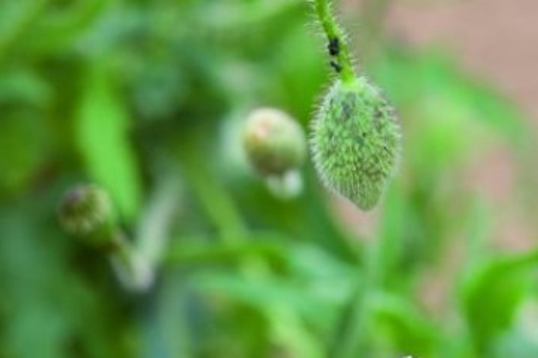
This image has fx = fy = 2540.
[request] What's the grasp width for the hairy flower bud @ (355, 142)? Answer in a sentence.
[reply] The width across the hairy flower bud @ (355, 142) works out to 1.5 centimetres.
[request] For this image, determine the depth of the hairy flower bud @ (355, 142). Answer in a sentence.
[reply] The distance from the camera to the hairy flower bud @ (355, 142) is 43.3 centimetres.
